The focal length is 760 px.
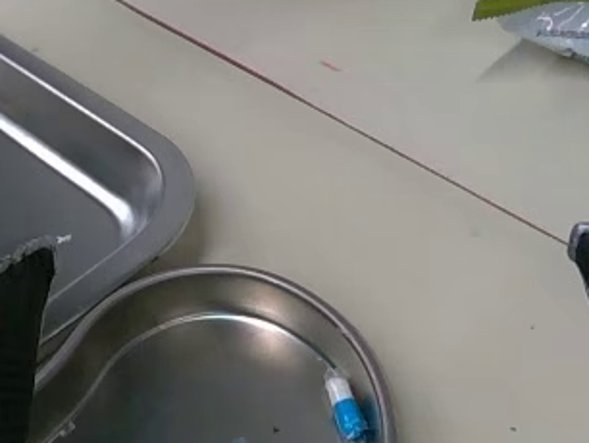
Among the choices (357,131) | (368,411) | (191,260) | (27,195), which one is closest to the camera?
(368,411)

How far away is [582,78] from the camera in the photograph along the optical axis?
0.364 m

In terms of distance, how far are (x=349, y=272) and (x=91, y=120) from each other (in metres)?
0.125

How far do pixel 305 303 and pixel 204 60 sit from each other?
17.1 cm

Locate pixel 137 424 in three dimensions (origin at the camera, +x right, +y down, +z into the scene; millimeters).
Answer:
(-48, 62, 229)

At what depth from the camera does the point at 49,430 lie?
223mm

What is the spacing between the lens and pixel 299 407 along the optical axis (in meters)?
0.234

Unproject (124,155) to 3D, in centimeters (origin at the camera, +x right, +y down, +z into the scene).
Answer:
(-6.8, -2.7, 29.7)

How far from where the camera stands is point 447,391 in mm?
239

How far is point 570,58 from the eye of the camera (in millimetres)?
376

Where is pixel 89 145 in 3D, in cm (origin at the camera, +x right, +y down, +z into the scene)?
(-8.6, -3.2, 30.9)

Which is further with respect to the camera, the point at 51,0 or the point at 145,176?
the point at 51,0

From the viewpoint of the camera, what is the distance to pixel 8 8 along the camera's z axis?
40.1 centimetres

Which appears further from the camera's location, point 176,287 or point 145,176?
point 145,176

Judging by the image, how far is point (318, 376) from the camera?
0.237 meters

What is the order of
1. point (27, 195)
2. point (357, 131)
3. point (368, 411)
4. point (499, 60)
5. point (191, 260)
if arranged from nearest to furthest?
point (368, 411) → point (191, 260) → point (27, 195) → point (357, 131) → point (499, 60)

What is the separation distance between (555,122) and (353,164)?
0.316ft

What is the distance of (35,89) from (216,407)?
0.173 metres

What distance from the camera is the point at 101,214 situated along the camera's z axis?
0.296 metres

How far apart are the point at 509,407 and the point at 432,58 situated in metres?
0.197

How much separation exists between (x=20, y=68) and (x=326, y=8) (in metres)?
0.167

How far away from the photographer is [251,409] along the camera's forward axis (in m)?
0.234
